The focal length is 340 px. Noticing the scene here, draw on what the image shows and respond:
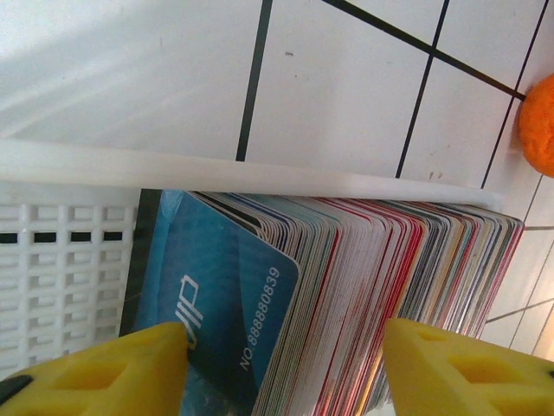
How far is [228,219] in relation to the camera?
76 millimetres

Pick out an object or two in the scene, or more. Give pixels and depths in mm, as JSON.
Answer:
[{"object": "cards", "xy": [346, 287], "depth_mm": 101}, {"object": "long white slotted tray", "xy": [61, 251], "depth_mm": 108}]

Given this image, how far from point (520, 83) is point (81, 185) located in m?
0.27

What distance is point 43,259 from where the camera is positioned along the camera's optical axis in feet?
0.35

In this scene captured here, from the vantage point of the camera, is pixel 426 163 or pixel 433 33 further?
pixel 426 163

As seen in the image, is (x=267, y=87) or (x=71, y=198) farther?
(x=267, y=87)

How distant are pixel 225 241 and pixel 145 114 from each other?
59mm

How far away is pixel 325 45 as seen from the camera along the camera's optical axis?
0.14 meters

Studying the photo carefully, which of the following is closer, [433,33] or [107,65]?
[107,65]

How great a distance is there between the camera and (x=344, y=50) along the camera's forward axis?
0.476 feet

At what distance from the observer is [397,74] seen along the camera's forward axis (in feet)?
0.55

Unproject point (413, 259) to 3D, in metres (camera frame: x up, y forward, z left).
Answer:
(-0.017, 0.118, -0.047)

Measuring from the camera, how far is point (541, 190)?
30.8 centimetres

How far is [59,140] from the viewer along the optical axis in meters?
0.10

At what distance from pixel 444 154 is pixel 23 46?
8.18 inches

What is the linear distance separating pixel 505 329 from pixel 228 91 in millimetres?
411

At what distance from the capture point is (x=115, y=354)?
72mm

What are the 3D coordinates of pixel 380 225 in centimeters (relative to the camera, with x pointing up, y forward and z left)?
(-0.4, 10.2, -3.1)
